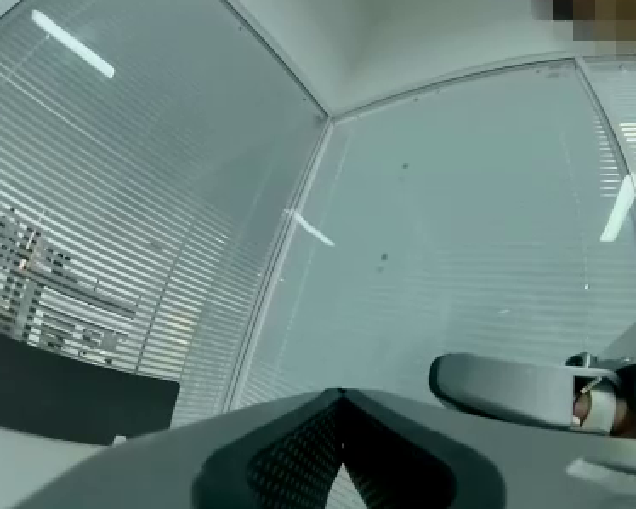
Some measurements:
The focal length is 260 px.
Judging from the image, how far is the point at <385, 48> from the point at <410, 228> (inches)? ~56.8 inches.
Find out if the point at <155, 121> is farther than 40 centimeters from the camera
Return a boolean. True
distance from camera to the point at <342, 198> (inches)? ~39.3 inches.
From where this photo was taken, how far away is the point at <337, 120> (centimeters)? ~129.3 centimeters.
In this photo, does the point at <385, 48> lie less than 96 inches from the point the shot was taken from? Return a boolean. True
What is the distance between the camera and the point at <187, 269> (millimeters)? ~799 millimeters.
